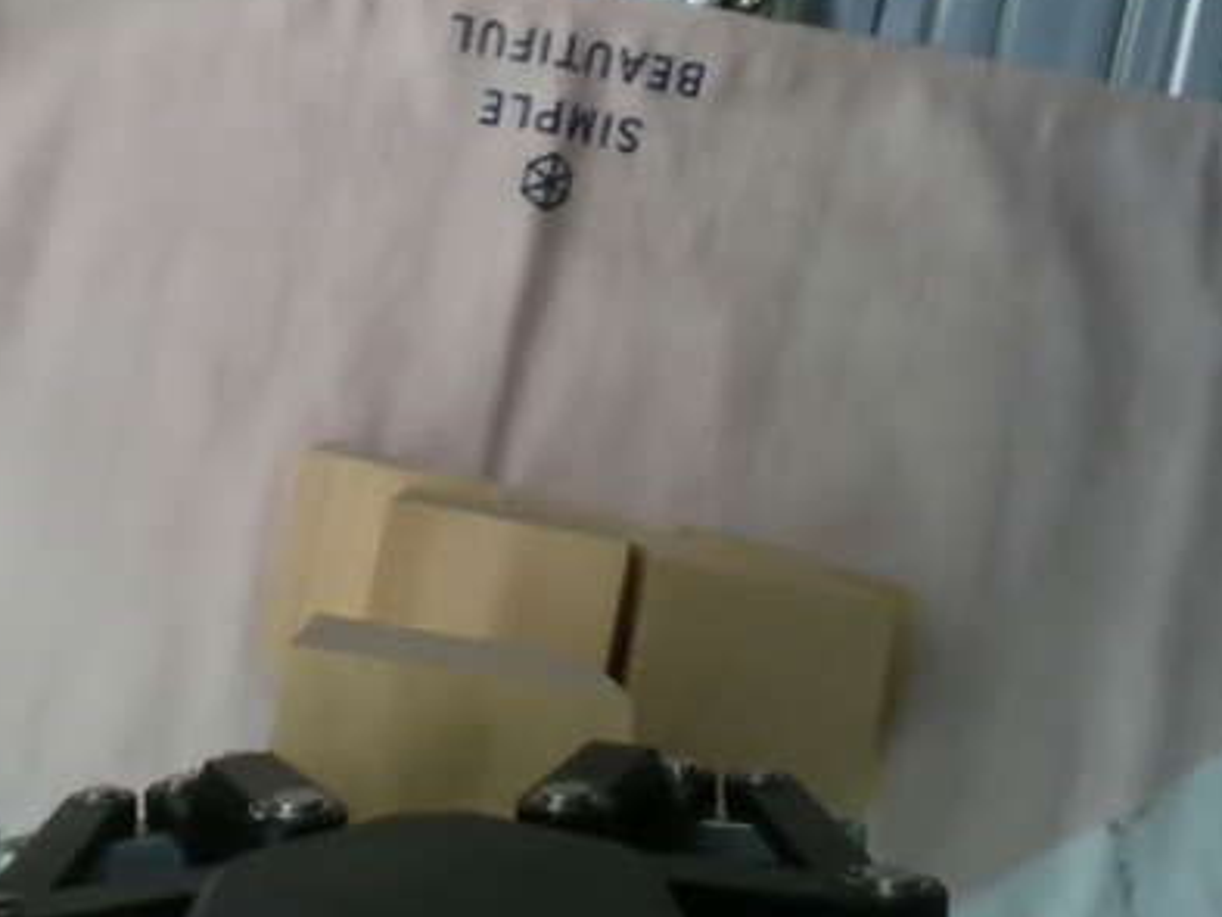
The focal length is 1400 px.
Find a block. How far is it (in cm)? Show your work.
Location: (499, 573)
Edges: (381, 546), (621, 598)
Size in the image = √((621 - 381)² + (598 - 546)²) = 246 px
True size ≈ 5.8 cm
Depth = focal length × true size / size in the image = 1400 × 5.8 / 246 = 33.0 cm
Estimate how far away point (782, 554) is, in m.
0.436
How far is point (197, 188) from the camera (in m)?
0.446
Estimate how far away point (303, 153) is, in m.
0.447
